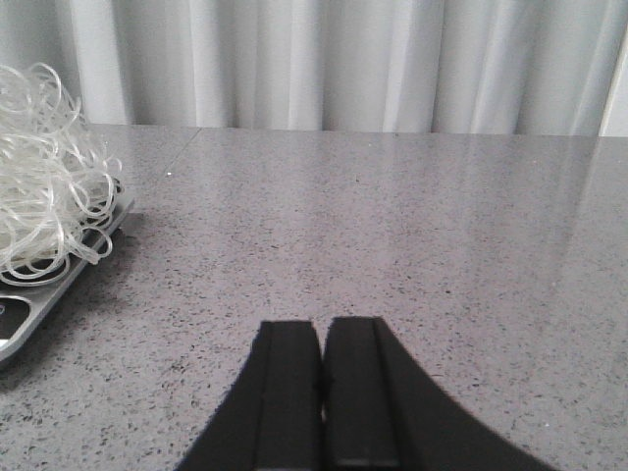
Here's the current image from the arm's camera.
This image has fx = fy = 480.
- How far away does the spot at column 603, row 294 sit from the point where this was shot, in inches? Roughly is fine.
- Approximately 12 in
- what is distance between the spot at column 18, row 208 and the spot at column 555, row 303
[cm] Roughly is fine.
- Approximately 32 cm
